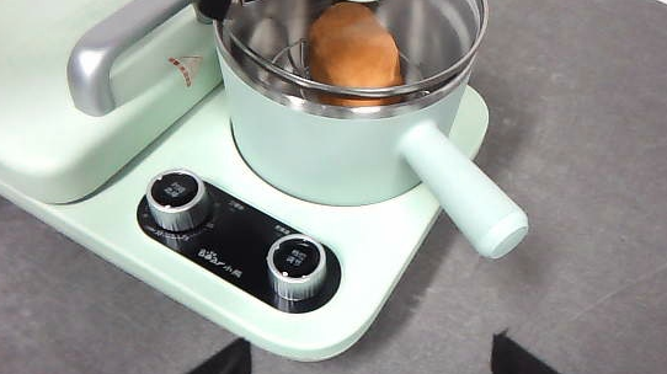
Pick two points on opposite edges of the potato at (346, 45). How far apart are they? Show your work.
True span ≈ 5.2 cm
Edge pixels: (309, 47), (396, 43)
Span in the image = √((396 - 309)² + (47 - 43)²) = 87 px
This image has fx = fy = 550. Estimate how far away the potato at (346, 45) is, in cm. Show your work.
Depth = focal length × true span / span in the image = 550 × 5.2 / 87 = 32.9 cm
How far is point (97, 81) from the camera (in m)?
0.32
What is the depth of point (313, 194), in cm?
35.1
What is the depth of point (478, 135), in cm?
41.1
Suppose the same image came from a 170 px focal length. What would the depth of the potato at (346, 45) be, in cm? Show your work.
Depth = focal length × true span / span in the image = 170 × 5.2 / 87 = 10.2 cm
